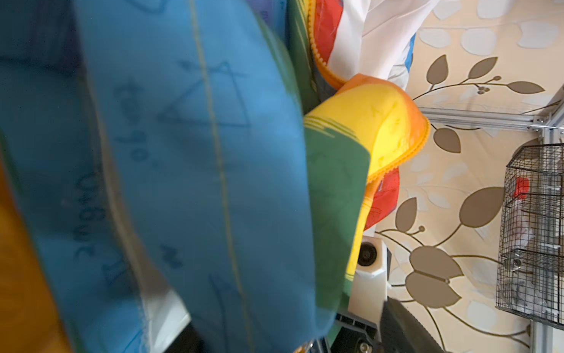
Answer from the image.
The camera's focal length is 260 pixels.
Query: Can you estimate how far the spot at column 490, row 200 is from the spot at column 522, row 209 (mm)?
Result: 122
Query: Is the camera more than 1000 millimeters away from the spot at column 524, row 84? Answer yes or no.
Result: No.
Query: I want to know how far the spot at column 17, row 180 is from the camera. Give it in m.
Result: 0.080
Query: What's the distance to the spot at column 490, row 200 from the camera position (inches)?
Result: 26.9
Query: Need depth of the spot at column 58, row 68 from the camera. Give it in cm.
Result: 7.8
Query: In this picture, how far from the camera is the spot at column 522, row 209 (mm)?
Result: 564
